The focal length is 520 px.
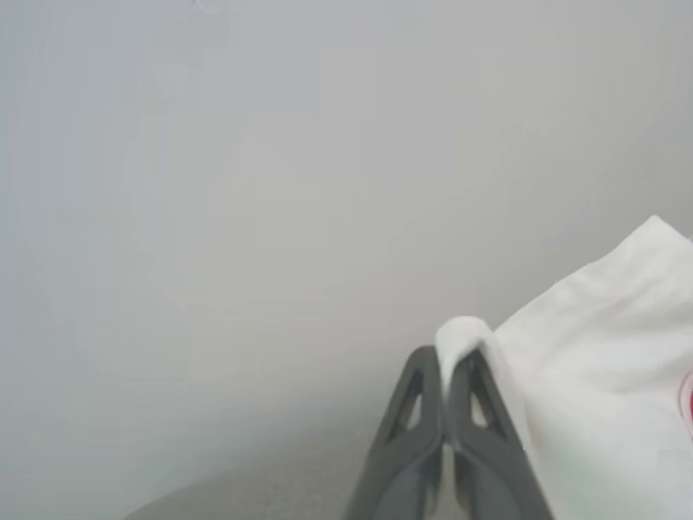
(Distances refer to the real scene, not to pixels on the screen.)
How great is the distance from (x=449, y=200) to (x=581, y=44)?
161mm

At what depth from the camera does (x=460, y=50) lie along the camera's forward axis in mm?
361

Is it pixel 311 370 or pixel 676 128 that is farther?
pixel 311 370

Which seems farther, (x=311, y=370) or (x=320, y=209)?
(x=311, y=370)

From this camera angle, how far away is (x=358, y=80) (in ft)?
1.217

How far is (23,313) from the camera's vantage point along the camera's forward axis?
494mm

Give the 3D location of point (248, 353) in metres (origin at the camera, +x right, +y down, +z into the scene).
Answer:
(-0.094, 0.094, 0.538)

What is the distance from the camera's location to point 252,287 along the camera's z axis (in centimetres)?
48.8

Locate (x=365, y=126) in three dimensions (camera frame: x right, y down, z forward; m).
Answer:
(0.015, -0.100, 0.393)

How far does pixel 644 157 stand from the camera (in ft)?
1.410

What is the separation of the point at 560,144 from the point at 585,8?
10.7 cm

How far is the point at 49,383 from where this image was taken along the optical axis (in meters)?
0.538

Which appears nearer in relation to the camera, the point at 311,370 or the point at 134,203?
the point at 134,203

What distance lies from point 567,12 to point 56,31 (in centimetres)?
33.3

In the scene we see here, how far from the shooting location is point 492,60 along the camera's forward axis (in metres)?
0.366

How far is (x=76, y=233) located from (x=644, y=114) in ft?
1.545

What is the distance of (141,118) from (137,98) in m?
0.014

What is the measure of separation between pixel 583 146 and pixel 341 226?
220 millimetres

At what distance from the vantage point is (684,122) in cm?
41.0

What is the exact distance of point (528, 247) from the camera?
18.98 inches

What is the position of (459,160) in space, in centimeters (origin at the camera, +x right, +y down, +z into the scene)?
(9.2, -8.2, 41.7)
